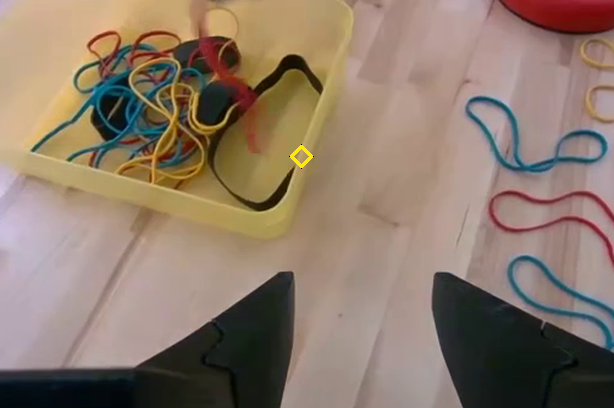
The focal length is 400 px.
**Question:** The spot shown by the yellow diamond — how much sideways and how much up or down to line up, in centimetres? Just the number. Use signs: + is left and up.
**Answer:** [3.0, 0.4]

